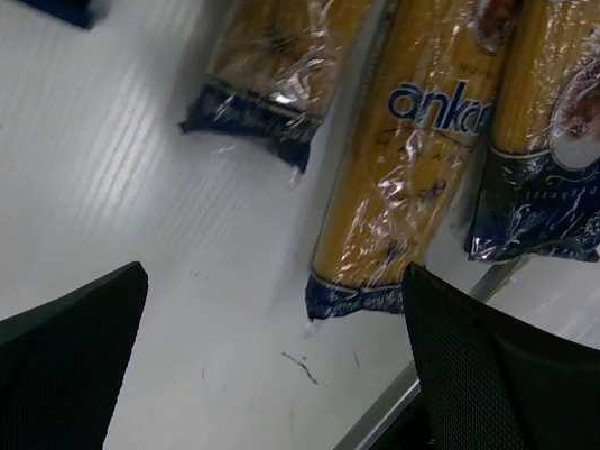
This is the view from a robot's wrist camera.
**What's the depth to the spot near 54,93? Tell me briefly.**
About 20.7 centimetres from the camera.

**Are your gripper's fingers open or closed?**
Open

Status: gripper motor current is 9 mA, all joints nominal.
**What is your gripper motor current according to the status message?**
The gripper motor current is 9 mA.

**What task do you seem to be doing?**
I seem to be reaching towards packets of pasta, perhaps to pick one up.

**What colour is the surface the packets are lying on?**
White or light grey

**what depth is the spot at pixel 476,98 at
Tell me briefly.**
It's 21.0 centimetres away.

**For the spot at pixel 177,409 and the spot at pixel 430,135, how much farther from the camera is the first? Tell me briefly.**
Around 9.8 centimetres deeper.

